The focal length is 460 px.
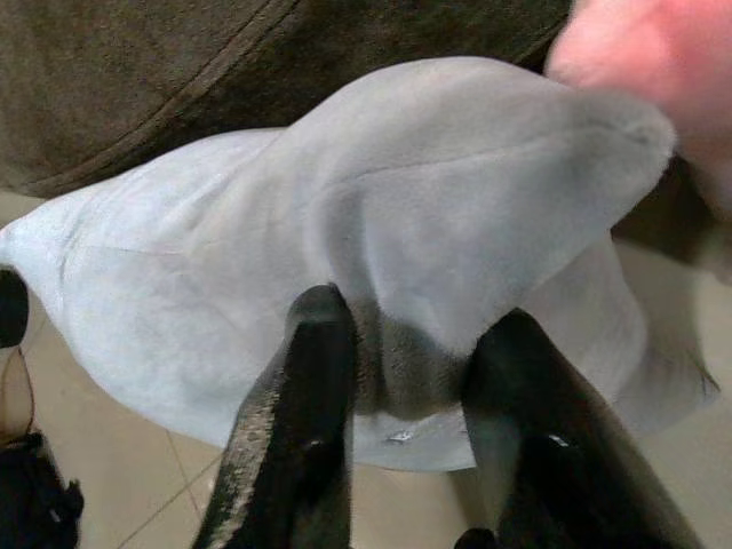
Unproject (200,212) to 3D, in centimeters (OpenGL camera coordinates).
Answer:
(-5.2, 1.9, -14.6)

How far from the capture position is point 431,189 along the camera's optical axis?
0.075 m

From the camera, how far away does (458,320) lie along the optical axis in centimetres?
7.7

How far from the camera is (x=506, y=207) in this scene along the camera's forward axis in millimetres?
71

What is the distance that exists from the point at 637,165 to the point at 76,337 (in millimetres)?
194

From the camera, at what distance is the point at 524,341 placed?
7.0 cm

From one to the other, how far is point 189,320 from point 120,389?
0.057m

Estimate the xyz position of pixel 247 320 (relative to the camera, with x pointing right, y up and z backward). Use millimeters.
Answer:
(-32, -13, -124)

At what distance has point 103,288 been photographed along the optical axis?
0.552ft

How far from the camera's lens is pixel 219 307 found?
0.429ft

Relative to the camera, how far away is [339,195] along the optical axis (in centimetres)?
8.6

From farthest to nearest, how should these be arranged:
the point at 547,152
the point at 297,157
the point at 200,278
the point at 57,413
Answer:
the point at 57,413, the point at 200,278, the point at 297,157, the point at 547,152

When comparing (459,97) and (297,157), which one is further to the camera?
(297,157)

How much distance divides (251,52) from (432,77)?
3.90 inches

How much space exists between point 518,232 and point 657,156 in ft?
0.071

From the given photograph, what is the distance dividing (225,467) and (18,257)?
0.779 ft

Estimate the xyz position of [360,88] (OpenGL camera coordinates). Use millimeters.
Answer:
(-1, 39, -99)

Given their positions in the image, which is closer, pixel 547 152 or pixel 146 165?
pixel 547 152

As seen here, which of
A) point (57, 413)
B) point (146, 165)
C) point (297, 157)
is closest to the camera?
point (297, 157)

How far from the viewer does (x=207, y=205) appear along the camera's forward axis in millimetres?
146

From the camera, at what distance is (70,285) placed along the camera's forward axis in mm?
183

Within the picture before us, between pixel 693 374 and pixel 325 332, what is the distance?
0.352 m

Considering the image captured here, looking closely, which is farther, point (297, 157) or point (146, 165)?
point (146, 165)
